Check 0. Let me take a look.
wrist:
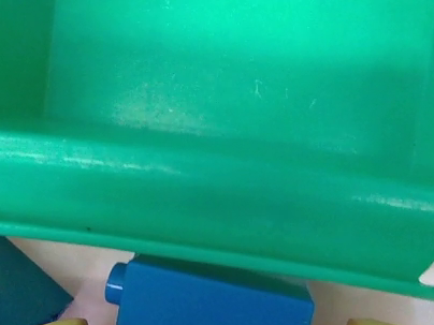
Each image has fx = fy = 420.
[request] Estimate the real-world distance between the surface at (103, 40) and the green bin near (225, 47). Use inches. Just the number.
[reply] 1.3
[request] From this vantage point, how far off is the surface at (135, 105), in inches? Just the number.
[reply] 4.5
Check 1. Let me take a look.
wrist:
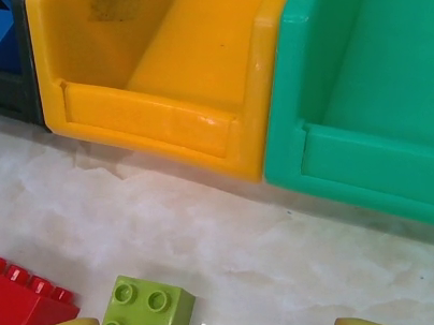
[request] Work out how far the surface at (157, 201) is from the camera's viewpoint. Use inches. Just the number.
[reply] 8.7
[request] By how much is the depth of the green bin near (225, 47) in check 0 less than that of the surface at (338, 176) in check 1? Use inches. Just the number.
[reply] 1.9
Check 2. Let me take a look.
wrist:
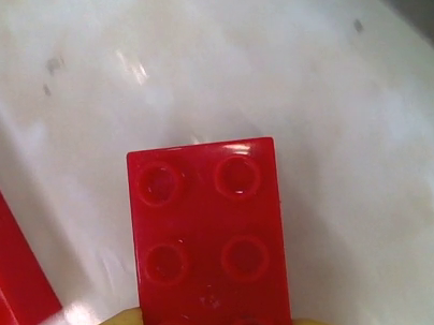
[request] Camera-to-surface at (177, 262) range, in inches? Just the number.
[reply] 3.4
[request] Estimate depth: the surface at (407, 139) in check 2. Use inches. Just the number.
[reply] 4.1
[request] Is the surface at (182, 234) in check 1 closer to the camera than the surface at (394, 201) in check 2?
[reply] Nope.
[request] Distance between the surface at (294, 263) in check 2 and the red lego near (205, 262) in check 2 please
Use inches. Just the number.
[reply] 1.2
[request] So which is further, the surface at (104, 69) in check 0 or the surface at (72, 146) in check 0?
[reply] surface at (104, 69) in check 0
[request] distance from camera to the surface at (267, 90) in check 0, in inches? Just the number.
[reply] 4.4
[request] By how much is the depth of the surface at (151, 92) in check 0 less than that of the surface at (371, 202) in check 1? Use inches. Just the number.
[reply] 1.8
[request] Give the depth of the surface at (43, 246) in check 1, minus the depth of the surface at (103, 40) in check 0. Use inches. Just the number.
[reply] 4.3
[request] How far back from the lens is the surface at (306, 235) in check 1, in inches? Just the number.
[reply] 7.5
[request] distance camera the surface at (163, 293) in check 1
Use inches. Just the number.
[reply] 6.8
